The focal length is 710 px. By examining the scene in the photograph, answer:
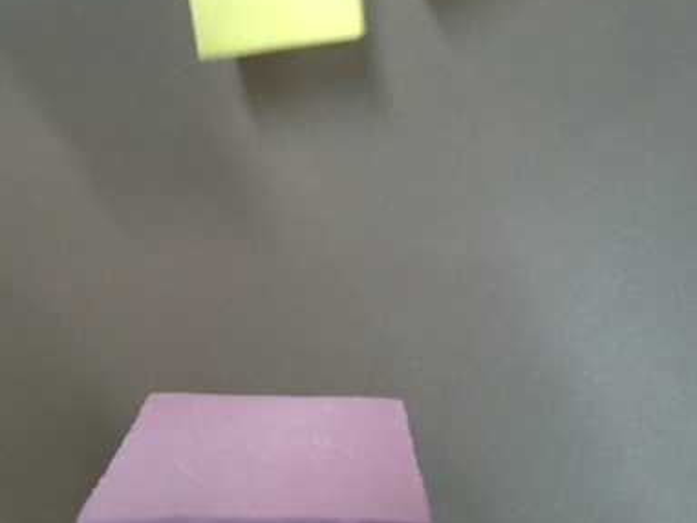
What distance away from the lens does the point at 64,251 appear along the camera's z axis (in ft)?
1.157

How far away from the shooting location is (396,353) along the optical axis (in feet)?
1.177

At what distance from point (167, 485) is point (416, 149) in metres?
0.233

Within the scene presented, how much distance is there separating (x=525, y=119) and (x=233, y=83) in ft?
0.432

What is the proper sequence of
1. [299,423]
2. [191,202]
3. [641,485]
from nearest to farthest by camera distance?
[299,423]
[191,202]
[641,485]

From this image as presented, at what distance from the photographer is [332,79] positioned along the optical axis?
32.5 centimetres

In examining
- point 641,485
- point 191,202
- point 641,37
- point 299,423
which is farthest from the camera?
point 641,485

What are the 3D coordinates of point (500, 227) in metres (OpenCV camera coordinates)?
(0.071, -0.015, 0.339)

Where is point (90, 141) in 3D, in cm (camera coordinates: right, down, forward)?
(-12.3, -5.7, 33.7)

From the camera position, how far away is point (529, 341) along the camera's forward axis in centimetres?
35.3

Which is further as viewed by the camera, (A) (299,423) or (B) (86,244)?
(B) (86,244)

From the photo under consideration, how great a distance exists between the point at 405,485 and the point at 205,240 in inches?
9.24

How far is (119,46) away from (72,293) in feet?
0.407

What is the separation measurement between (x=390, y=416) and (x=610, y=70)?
21.7 centimetres

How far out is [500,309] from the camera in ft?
1.149

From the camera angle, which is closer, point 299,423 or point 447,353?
point 299,423

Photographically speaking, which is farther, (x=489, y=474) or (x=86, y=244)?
(x=489, y=474)

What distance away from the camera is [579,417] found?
36.3 centimetres

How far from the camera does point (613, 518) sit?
14.89 inches

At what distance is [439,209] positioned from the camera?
1.109 ft

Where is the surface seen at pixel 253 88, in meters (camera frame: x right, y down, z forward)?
(-0.043, -0.077, 0.327)

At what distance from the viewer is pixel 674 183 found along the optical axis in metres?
0.330

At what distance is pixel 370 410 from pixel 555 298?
0.202m
